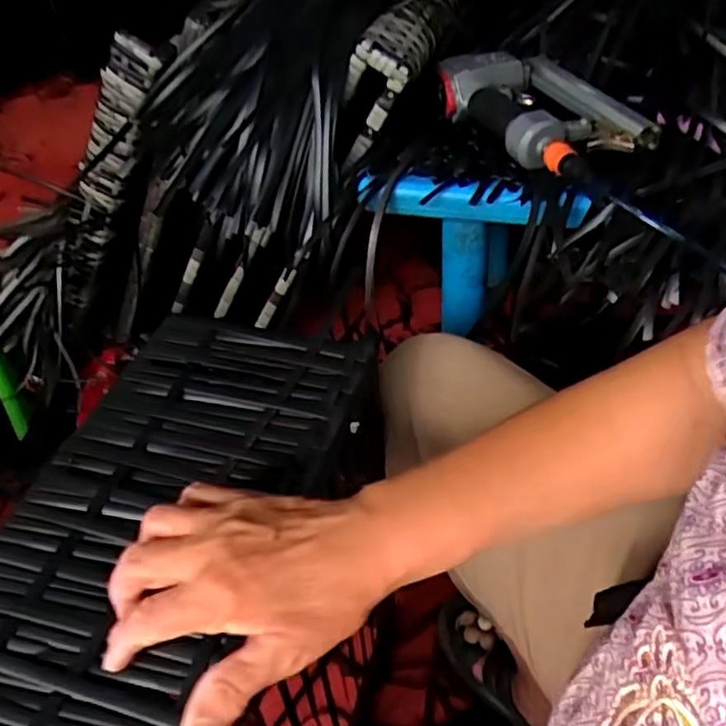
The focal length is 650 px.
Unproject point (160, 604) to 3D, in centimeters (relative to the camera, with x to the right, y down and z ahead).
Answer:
(-10.0, 11.9, 32.2)

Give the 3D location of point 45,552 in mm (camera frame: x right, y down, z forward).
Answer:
(-196, 117, 403)

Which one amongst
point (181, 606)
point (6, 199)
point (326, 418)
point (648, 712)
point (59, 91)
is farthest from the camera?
point (59, 91)

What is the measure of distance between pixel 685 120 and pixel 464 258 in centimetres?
28.0

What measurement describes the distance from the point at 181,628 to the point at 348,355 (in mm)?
243

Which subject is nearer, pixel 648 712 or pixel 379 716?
pixel 648 712

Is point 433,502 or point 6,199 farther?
point 6,199

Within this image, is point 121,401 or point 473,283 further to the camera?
point 473,283

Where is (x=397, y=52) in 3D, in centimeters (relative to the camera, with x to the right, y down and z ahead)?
(3.6, -32.7, 68.6)

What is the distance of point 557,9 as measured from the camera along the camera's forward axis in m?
0.823

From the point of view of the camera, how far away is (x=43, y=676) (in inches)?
13.64

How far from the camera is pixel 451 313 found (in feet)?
2.833

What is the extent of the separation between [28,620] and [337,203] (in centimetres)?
50.3

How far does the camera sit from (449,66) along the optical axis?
2.468ft

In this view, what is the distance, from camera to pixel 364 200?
0.735 m

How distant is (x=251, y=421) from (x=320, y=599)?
0.176 m

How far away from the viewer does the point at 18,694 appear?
0.341 metres

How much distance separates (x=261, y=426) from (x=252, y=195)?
398 millimetres

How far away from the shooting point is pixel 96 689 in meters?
0.338

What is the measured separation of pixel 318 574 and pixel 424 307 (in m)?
1.091

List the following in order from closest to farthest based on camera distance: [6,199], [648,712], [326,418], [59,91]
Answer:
[648,712] < [326,418] < [6,199] < [59,91]

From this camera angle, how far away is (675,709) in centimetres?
25.2

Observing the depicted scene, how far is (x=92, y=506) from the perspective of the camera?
16.70 inches
